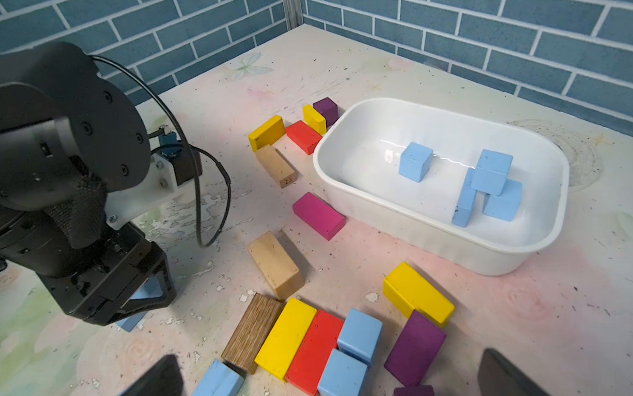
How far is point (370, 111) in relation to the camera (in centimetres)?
41.0

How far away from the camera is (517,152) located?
1.127 ft

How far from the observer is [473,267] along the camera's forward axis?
289mm

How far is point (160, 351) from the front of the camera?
290mm

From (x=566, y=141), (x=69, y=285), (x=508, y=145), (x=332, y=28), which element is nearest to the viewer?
(x=69, y=285)

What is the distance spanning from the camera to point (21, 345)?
0.309m

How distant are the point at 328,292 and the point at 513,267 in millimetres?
174

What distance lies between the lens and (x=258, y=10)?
715mm

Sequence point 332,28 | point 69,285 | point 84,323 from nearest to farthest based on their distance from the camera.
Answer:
point 69,285
point 84,323
point 332,28

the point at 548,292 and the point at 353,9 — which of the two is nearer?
the point at 548,292

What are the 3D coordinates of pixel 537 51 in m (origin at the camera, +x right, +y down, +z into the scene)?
(0.341, -0.211, 0.451)

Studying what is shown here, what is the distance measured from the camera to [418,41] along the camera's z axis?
1.920ft

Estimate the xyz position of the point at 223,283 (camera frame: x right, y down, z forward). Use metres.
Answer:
(-0.099, 0.086, 0.327)

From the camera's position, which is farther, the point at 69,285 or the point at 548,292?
the point at 548,292

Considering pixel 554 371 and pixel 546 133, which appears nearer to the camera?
pixel 554 371

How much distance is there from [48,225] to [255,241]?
16.7 cm

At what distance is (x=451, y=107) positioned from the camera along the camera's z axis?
487 millimetres

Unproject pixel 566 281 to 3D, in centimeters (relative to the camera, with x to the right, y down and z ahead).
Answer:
(24.2, 7.5, 28.6)

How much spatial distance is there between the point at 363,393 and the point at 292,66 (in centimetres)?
56.7

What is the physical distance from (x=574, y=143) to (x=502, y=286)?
243mm

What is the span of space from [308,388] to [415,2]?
0.601 meters

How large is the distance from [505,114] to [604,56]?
12.9 centimetres

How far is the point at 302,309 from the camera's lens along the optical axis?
0.284 metres
